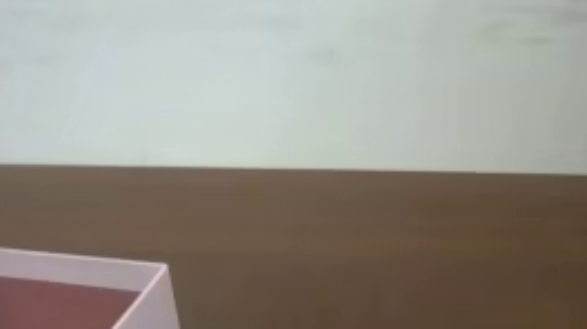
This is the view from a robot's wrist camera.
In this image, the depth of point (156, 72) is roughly 63.5 centimetres.
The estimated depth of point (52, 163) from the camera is 68.6 centimetres.
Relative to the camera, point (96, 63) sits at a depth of 64.2 centimetres.
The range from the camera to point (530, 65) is 57.5 centimetres.
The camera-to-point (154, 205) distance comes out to 59.4 centimetres.
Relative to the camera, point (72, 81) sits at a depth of 65.1 centimetres.
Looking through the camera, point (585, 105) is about 57.7 centimetres away.
